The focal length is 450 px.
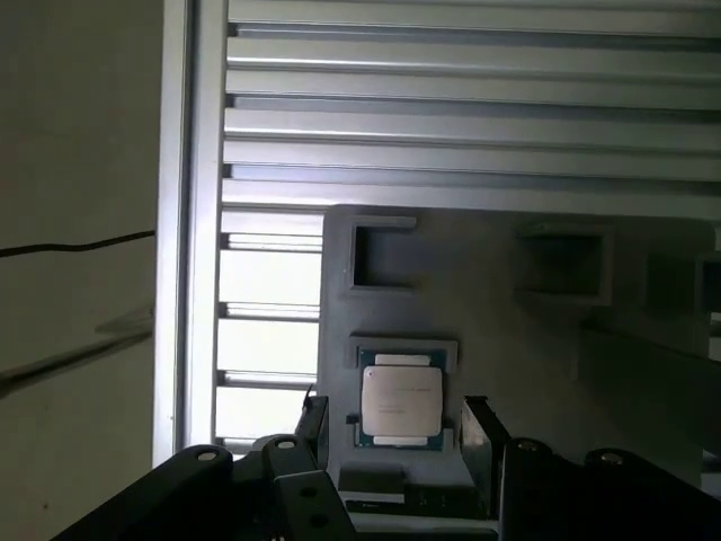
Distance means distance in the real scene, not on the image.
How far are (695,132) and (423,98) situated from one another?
0.505 ft

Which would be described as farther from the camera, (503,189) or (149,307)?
(149,307)

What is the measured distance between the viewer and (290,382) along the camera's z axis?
25.6cm

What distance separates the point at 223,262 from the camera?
0.254 m

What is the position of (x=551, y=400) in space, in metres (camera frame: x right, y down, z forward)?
(0.106, 0.070, 0.247)

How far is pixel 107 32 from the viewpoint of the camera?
1.056 meters

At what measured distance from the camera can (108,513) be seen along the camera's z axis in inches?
3.19

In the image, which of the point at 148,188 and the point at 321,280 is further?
the point at 148,188

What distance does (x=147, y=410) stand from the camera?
107.1 cm

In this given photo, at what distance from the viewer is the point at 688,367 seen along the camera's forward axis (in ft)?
0.521

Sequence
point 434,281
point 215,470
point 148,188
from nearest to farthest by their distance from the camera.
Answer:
point 215,470, point 434,281, point 148,188

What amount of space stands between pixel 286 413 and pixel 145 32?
1138 millimetres

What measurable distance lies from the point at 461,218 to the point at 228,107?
146mm

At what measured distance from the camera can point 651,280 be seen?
0.797 feet

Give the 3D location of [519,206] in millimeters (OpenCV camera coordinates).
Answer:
(89, -39, 249)

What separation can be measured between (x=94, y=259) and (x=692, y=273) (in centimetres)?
117.6

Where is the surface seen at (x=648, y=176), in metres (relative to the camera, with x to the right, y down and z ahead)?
(0.161, -0.056, 0.248)

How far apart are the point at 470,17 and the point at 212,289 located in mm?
212

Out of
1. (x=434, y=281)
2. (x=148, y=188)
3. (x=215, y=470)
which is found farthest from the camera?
(x=148, y=188)

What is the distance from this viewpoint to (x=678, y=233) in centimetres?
24.5

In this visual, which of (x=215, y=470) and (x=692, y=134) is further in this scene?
(x=692, y=134)

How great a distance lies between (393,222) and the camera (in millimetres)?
208

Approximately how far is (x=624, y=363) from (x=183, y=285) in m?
0.238
